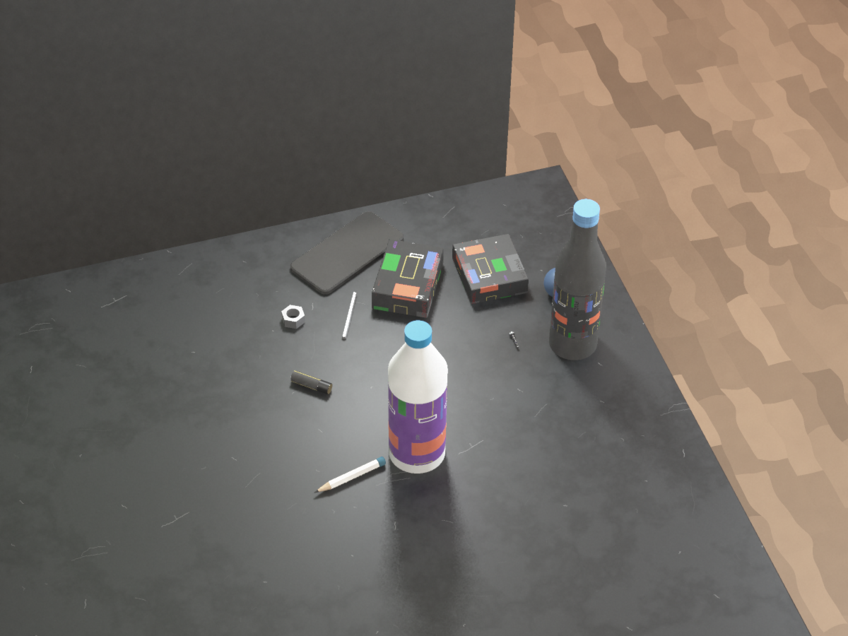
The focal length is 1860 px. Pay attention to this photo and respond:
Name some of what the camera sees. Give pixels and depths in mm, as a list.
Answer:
- bottle (578, 287): 2196 mm
- nut (292, 312): 2333 mm

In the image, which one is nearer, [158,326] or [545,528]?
[545,528]

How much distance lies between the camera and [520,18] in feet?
13.439

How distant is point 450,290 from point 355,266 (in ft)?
0.415

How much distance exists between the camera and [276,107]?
2603 mm

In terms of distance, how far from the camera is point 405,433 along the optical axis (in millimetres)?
2121

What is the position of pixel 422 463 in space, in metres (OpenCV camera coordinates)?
(-0.001, 0.169, 2.159)

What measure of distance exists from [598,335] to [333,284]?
0.343 m

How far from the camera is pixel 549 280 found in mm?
2338

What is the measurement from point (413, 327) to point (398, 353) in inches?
1.74

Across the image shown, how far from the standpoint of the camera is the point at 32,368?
227.5 centimetres

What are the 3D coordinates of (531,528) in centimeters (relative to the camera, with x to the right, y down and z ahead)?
(12.2, 24.0, 211.9)

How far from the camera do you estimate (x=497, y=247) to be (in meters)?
2.384

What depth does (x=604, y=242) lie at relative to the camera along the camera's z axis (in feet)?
11.913

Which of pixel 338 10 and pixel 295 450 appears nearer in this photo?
pixel 295 450

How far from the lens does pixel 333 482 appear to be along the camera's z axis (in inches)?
84.62

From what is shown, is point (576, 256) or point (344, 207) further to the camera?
point (344, 207)

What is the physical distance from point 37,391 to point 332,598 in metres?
0.470
